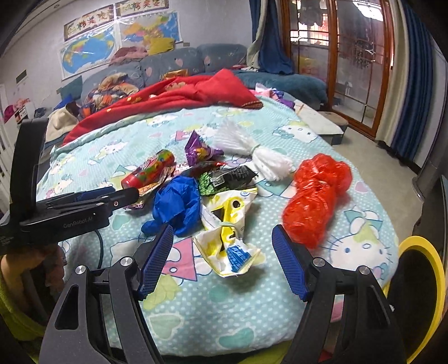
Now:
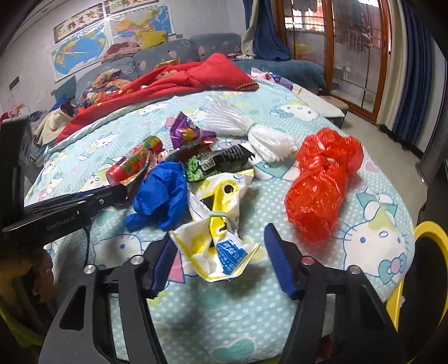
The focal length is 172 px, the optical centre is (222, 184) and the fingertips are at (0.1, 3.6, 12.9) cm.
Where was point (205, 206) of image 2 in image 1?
[216, 217]
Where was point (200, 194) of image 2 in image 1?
[210, 206]
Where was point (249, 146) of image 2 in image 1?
[253, 165]
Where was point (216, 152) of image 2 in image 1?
[225, 171]
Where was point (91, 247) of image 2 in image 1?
[107, 249]
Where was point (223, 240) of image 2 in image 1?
[232, 245]
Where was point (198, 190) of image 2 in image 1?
[208, 202]
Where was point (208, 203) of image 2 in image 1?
[218, 215]
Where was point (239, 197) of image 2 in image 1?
[245, 211]
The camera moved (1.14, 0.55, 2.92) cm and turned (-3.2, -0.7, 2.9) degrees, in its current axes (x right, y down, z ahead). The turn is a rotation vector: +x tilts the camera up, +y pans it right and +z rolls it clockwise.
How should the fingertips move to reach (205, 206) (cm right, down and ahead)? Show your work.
Same point in image 1: (216, 217)
Lens distortion: small
With the camera's turn undone = (216, 217) rotated by (3.2, 0.7, -2.9) degrees = (220, 207)
Parallax in x = 220 - 205 = 15 px
Pixels from centre = 220 - 222 = -2 px
Depth = (focal length * move right - pixels from centre * move ahead) / parallax = (172 * 1.14 - (-2) * 2.92) / 15 = (196.08 - (-5.84)) / 15 = 201.92 / 15 = 13.5 cm
Right of the camera = (x - centre x) * depth / focal length = (205 - 222) * 13.5 / 172 = -1.3 cm
Down from the camera = (y - centre y) * depth / focal length = (206 - 184) * 13.5 / 172 = 1.7 cm
Offset = (right, down, depth) - fingertips = (-1.3, 1.7, 13.5) - (0.1, 3.6, 12.9) = (-1.4, -1.9, 0.6) cm
Between the fingers? maybe
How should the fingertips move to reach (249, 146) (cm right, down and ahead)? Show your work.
Same point in image 1: (253, 165)
Lens distortion: small
With the camera's turn undone = (253, 165) rotated by (3.2, 0.7, -2.9) degrees = (254, 154)
Parallax in y = 154 - 146 = 8 px, too small to triangulate
Depth ~ 22.6 cm
Right of the camera ~ 3.7 cm
Down from the camera ~ -5.1 cm
Offset = (right, down, depth) - fingertips = (3.7, -5.1, 22.6) - (0.1, 3.6, 12.9) = (3.6, -8.7, 9.7) cm
Between the fingers? no
